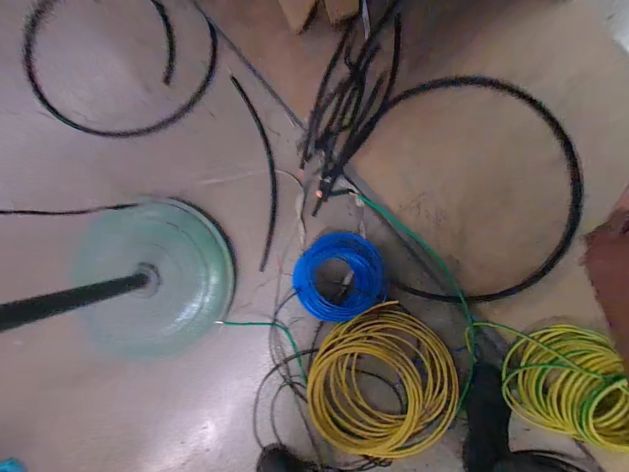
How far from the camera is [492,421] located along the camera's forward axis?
68.7 centimetres

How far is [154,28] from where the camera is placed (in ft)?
2.62

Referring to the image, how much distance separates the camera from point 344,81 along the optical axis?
587 mm

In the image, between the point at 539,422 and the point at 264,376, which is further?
the point at 264,376

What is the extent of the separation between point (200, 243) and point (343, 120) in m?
0.44

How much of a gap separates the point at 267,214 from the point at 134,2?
0.69 m

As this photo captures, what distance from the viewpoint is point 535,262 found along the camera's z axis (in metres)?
0.58

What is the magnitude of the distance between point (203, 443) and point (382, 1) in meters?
1.12

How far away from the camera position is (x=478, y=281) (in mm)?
591

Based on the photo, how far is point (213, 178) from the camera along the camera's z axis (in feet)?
2.25

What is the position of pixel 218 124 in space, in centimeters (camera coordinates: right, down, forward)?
(-24.6, -28.6, 71.0)

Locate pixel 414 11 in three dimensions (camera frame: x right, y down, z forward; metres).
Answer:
(0.214, -0.481, 0.591)

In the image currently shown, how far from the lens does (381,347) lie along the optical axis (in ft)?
2.24

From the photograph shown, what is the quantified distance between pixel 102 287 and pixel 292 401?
0.51 meters

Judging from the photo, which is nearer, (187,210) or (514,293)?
(514,293)

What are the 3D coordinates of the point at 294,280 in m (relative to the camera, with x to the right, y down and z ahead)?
(-0.051, 0.113, 0.702)

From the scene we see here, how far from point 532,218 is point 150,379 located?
3.473 feet

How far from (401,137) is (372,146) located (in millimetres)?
66

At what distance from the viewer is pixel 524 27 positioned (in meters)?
0.61

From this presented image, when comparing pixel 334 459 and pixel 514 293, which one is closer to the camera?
pixel 514 293

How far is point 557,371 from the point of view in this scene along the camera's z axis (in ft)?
1.72
